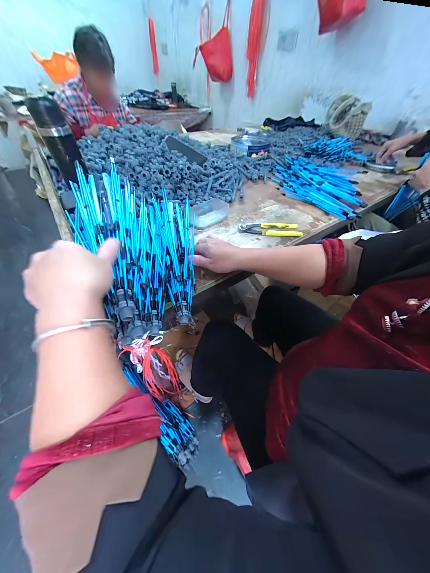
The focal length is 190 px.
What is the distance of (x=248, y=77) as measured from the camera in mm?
1434

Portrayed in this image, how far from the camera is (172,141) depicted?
27.70 inches

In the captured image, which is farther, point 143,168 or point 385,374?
point 143,168

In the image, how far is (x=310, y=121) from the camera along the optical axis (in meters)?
1.416

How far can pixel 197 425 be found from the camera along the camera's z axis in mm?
873

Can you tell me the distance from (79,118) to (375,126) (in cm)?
194.8

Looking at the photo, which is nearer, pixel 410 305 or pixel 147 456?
pixel 147 456

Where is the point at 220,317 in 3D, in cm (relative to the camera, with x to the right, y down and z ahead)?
(3.2, 19.0, 119.5)

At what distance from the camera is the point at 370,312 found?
0.679 feet

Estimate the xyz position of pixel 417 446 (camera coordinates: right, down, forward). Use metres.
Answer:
(0.099, 0.078, 0.094)

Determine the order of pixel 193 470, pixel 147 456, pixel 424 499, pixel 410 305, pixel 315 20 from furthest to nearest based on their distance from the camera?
1. pixel 315 20
2. pixel 193 470
3. pixel 410 305
4. pixel 147 456
5. pixel 424 499

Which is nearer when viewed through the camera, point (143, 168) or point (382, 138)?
point (143, 168)

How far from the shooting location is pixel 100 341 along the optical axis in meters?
0.158

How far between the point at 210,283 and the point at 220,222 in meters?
0.232

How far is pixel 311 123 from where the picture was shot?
1413mm

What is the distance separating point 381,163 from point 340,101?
0.537m

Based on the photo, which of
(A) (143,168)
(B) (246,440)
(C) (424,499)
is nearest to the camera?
(C) (424,499)

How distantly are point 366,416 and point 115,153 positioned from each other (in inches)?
31.39

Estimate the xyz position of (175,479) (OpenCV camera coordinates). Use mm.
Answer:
(-29, 141, 141)

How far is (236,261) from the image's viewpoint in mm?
356

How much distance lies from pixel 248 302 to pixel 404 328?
41.05 inches

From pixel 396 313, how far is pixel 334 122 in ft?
4.959

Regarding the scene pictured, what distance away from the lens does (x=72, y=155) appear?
0.500 meters
